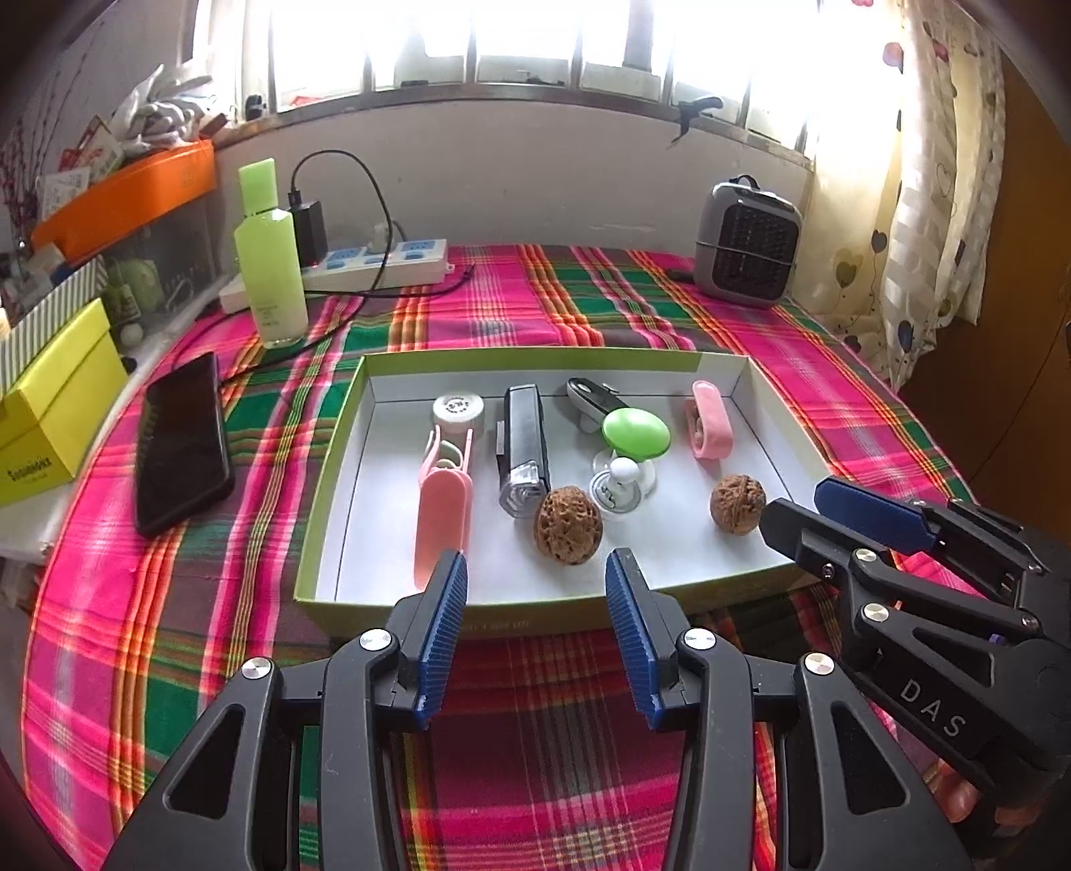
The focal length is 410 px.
**Question:** The pink clip at <442, 516> or the black flashlight at <524, 451>, which one's closer?
**Answer:** the pink clip

**Question:** Which of the shallow box at <670, 362> and the green knob at <636, 434> is the camera farther from?
**Answer:** the shallow box

**Question:** Let me check the distance from the pink case at <711, 419> to the plaid cloth at <603, 295>.
**Answer:** 210 millimeters

**Question:** How wide do my fingers need to spread to hold the black flashlight at <524, 451>?
**Answer:** 24 millimeters

